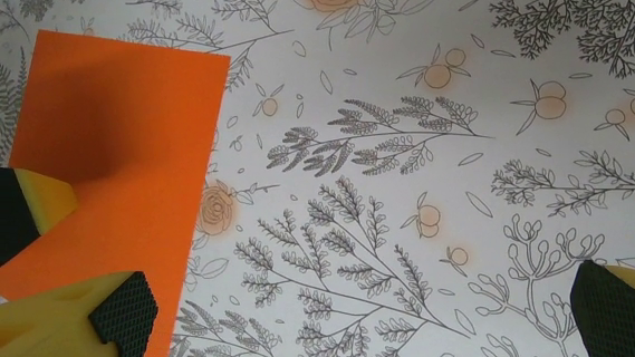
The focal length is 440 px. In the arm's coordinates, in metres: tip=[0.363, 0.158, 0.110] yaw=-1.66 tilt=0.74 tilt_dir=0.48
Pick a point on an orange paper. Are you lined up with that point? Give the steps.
Orange paper: pixel (117, 123)
Spot straight below the gripper: (466, 242)
Gap right in the image ~ -0.190 m
Gap up in the image ~ 0.062 m
Image right, in the arm's axes = (cos(yaw), sin(yaw)) = (cos(-1.66), sin(-1.66)) = (-0.089, -0.996)
Image up, in the arm's axes = (-sin(yaw), cos(yaw)) = (0.996, -0.089)
Move = gap right * image right + gap up * image up = -0.190 * (-0.089, -0.996) + 0.062 * (0.996, -0.089) = (0.079, 0.184) m
Target = tip + move = (0.363, 0.158) + (0.079, 0.184) = (0.442, 0.342) m
Length of the move = sqrt(0.079**2 + 0.184**2) = 0.200 m
Lined up (within 0.02 m)? 0.200 >= 0.02, so no
